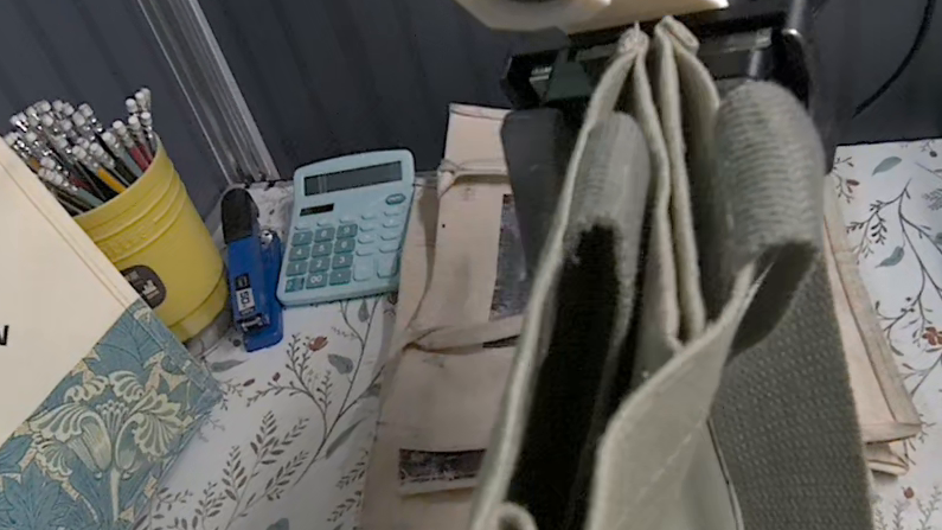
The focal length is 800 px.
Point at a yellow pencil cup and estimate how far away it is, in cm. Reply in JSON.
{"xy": [151, 235], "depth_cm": 59.4}
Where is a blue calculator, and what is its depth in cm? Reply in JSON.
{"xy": [357, 196], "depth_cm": 73.7}
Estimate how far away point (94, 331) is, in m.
0.564
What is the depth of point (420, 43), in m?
0.766
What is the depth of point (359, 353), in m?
0.645
